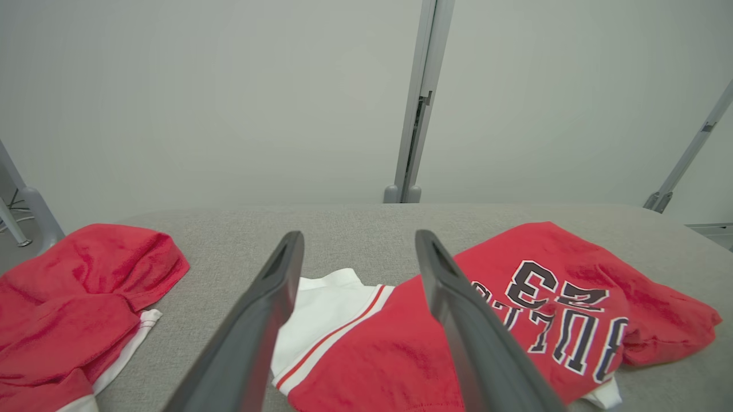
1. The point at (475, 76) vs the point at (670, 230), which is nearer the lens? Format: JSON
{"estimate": "point at (670, 230)"}
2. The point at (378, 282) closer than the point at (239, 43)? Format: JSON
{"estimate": true}
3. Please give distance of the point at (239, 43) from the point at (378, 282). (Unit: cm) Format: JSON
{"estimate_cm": 59}
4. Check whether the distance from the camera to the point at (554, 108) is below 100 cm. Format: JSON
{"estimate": true}
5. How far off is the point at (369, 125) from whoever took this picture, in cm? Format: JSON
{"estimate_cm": 72}
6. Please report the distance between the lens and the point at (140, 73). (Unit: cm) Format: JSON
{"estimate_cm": 58}
